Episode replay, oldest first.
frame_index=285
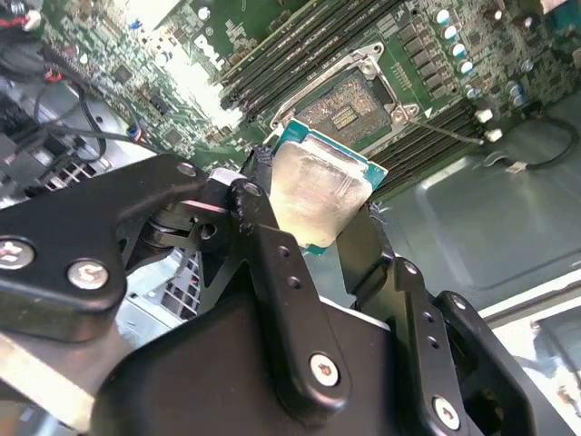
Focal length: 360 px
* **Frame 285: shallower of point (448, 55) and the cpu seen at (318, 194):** The cpu seen at (318, 194)
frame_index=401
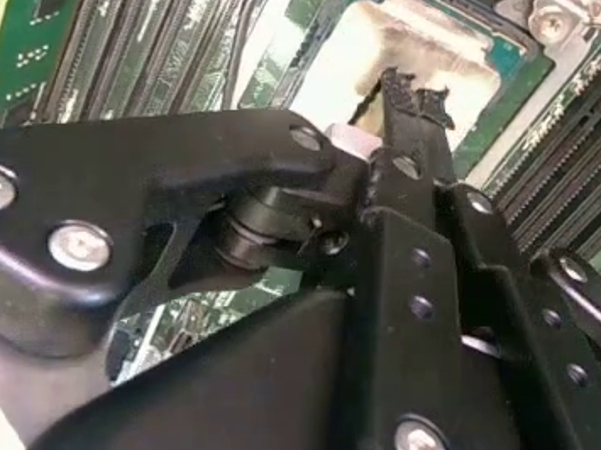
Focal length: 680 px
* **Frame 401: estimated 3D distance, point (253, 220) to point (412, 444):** 5 cm
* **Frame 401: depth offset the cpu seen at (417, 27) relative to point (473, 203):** 3 cm
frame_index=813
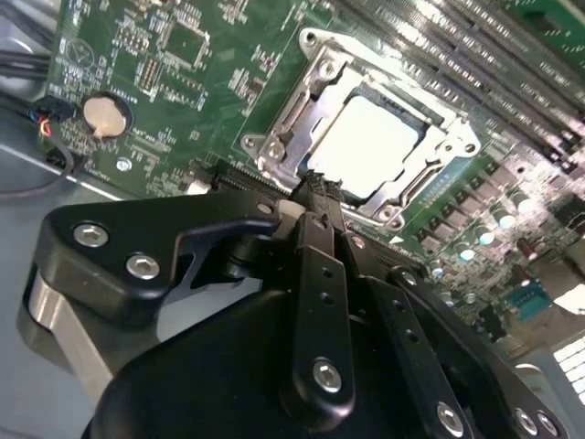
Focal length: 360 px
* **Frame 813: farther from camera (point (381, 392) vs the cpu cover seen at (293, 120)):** The cpu cover seen at (293, 120)
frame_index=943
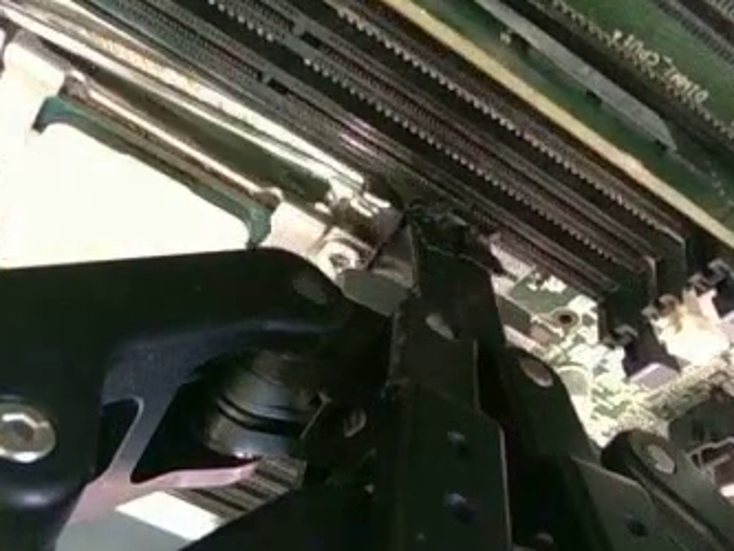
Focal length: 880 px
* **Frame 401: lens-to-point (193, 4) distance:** 16 cm
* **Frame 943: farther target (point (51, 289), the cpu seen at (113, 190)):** The cpu seen at (113, 190)
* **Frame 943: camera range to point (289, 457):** 11 cm
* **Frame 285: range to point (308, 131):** 14 cm
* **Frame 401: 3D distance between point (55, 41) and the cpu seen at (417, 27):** 9 cm
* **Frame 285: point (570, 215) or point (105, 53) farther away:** Point (105, 53)
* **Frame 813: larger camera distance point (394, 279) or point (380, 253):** Point (380, 253)
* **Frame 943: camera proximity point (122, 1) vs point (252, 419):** Point (252, 419)
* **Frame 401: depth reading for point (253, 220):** 11 cm
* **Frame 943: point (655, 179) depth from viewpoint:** 10 cm
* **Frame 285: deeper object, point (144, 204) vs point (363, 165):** Point (363, 165)
